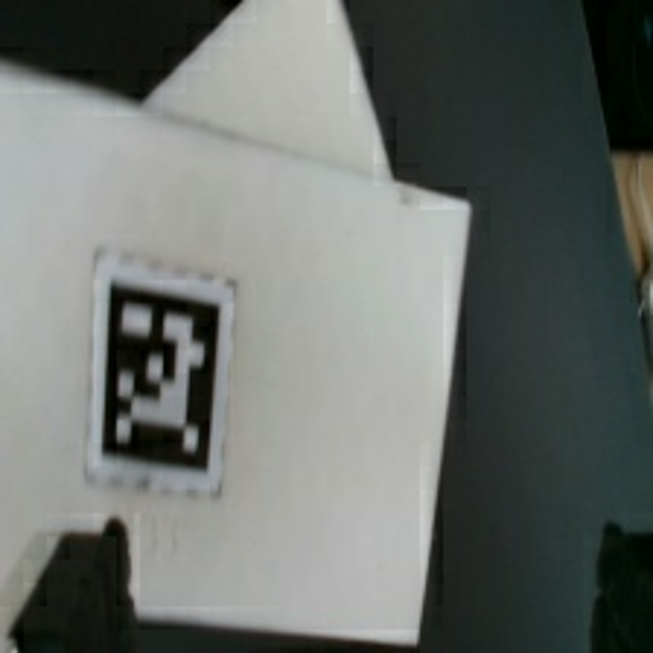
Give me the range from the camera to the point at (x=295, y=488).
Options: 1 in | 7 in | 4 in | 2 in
4 in
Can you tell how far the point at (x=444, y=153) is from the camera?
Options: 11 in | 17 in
11 in
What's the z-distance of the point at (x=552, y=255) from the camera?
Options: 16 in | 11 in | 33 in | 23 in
11 in
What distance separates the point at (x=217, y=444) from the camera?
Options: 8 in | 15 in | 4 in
4 in
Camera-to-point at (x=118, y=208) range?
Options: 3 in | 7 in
3 in
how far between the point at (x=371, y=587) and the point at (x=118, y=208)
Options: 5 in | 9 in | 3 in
3 in
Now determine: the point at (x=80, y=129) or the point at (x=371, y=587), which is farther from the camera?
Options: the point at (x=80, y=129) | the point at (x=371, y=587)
the point at (x=371, y=587)
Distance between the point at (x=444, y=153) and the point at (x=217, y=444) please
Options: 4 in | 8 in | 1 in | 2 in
8 in
